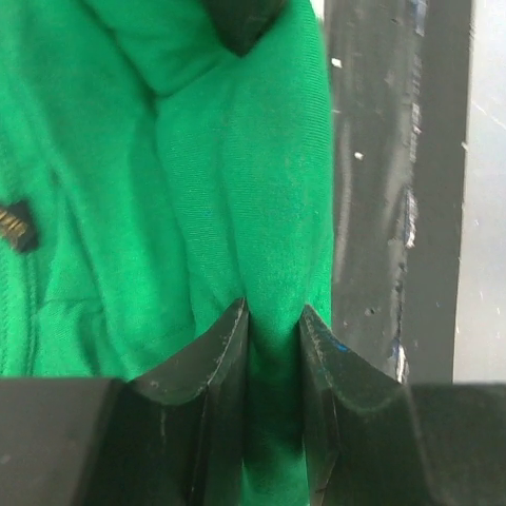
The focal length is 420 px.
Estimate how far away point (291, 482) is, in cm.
12.0
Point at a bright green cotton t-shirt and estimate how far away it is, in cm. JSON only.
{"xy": [166, 158], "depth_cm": 14.4}
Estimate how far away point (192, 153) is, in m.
0.136
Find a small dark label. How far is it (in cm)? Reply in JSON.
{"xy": [12, 220], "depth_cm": 13.4}
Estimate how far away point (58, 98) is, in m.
0.137
